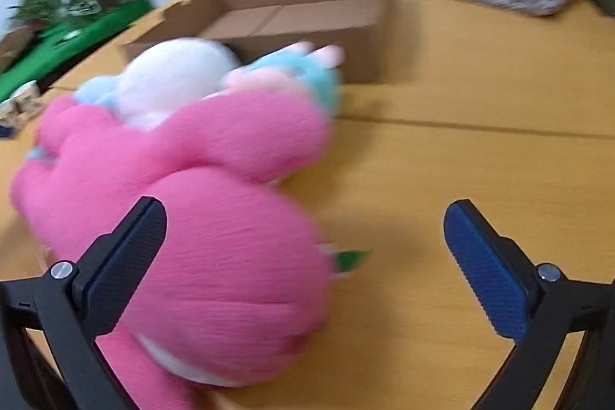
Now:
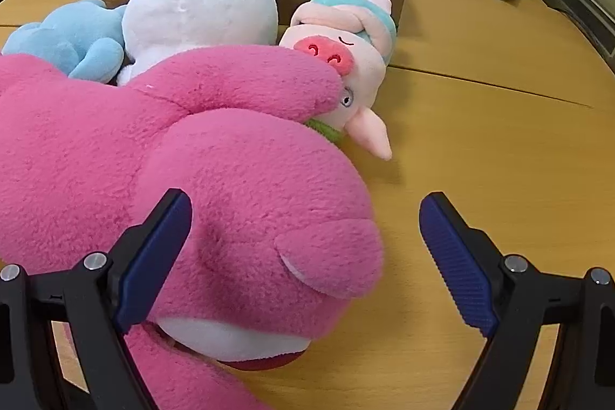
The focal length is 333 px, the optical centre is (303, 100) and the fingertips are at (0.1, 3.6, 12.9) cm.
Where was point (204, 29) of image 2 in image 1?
[161, 100]
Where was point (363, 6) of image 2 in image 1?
[289, 64]
